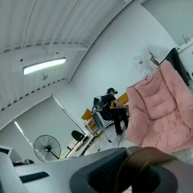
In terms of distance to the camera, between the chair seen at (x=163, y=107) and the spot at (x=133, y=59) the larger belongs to the spot at (x=133, y=59).
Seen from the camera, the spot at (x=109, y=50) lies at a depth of two hundred sixty-seven centimetres.
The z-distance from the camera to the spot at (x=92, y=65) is three hundred twenty-four centimetres.
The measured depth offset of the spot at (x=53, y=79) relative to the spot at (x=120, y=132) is one hundred sixty-six centimetres.
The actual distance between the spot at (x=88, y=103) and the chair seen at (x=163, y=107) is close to three hundred fifty-two centimetres.
